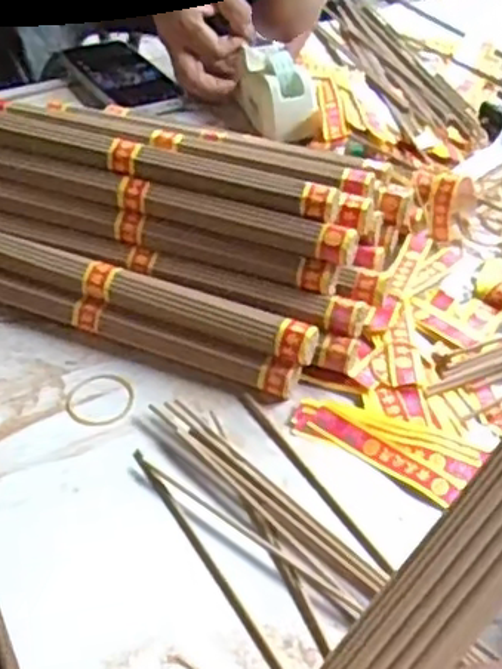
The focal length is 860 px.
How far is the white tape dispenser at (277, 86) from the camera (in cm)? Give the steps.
Endpoints: (276, 42), (276, 141)
Actual size ≈ 9.5 cm
Apparent size = 141 - 42 = 99 px
Distance = focal length × actual size / apparent size = 860 × 9.5 / 99 = 82.5 cm
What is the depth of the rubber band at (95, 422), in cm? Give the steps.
Endpoints: (63, 399), (135, 399)
Actual size ≈ 4.9 cm
Apparent size = 135 - 63 = 72 px
Distance = focal length × actual size / apparent size = 860 × 4.9 / 72 = 58.5 cm
